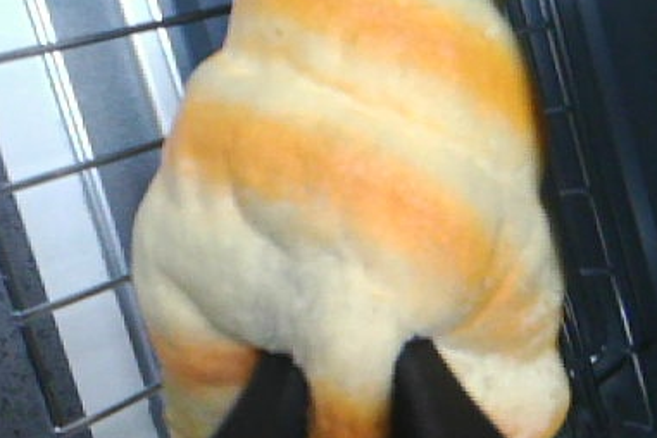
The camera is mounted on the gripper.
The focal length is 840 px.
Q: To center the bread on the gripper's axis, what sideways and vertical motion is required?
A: left 0.2 centimeters / up 3.0 centimeters
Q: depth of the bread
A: roughly 10.6 centimeters
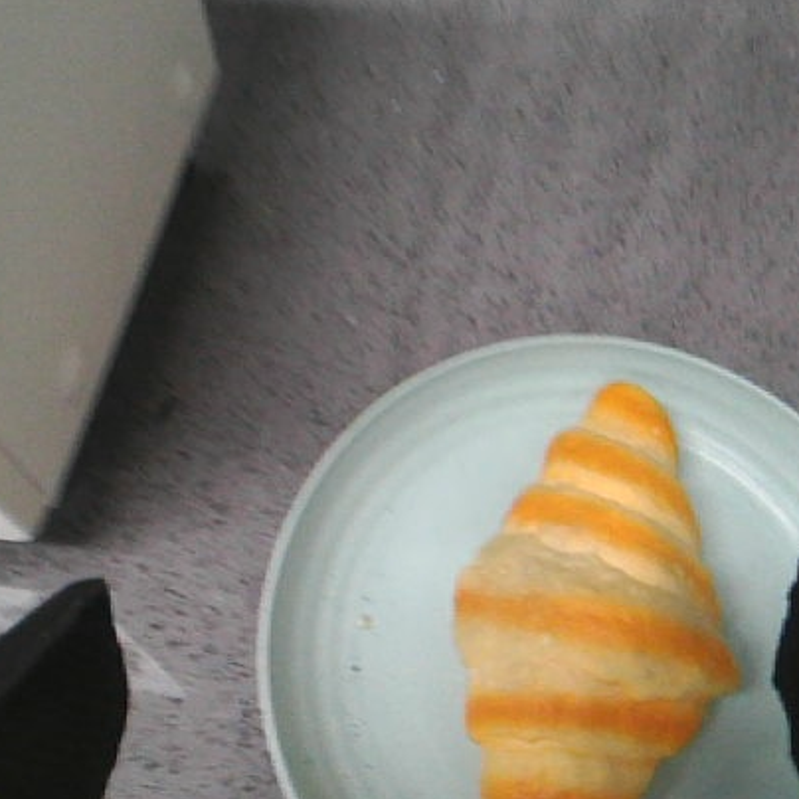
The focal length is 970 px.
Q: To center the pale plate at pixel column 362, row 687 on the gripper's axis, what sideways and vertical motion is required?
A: left 2.8 centimeters / down 12.4 centimeters
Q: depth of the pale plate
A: roughly 30.1 centimeters
